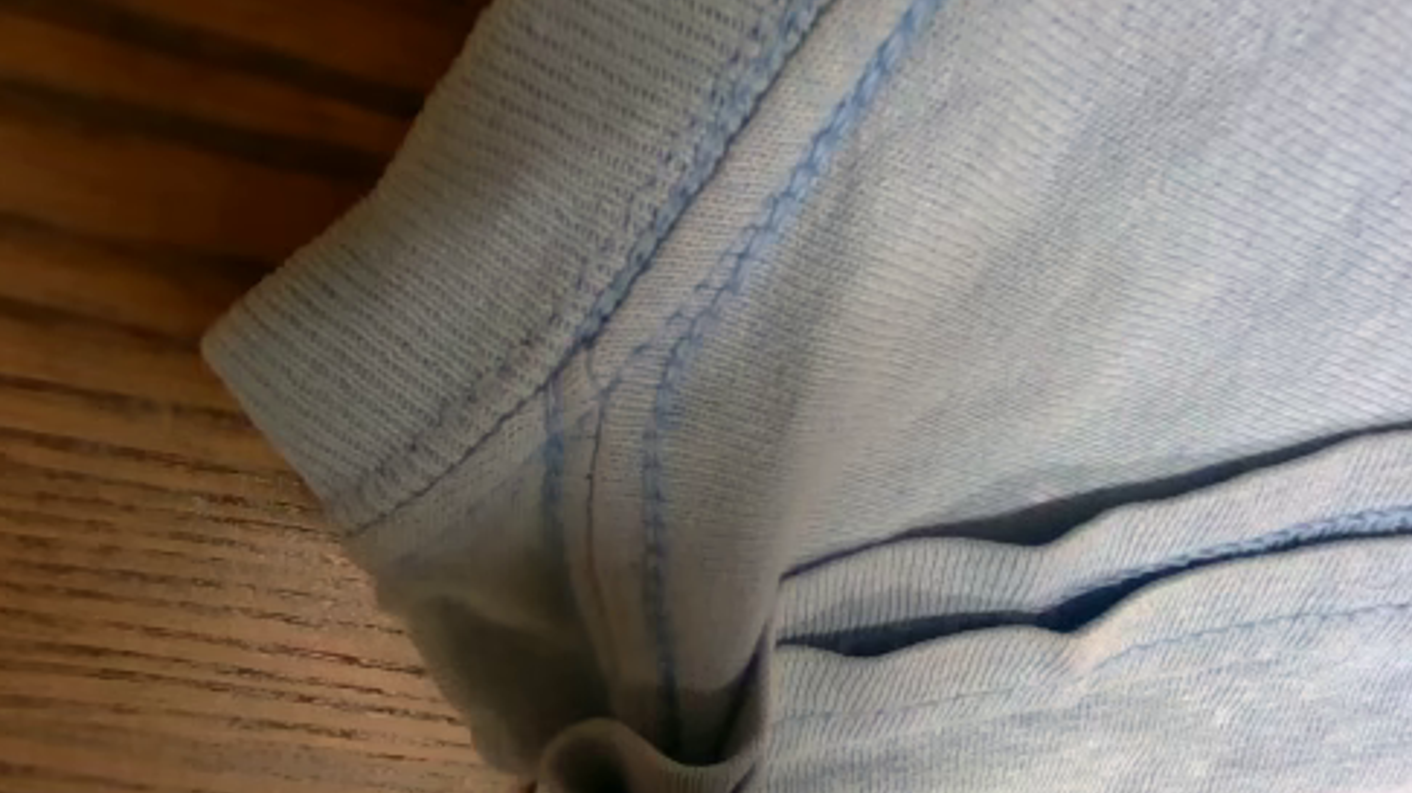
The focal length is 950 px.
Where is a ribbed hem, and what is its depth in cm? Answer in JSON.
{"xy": [402, 338], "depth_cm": 6.9}
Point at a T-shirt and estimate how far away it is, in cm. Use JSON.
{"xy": [910, 376], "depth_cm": 7.9}
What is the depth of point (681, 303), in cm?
7.0
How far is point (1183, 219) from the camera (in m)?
0.074
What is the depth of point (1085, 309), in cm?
7.8
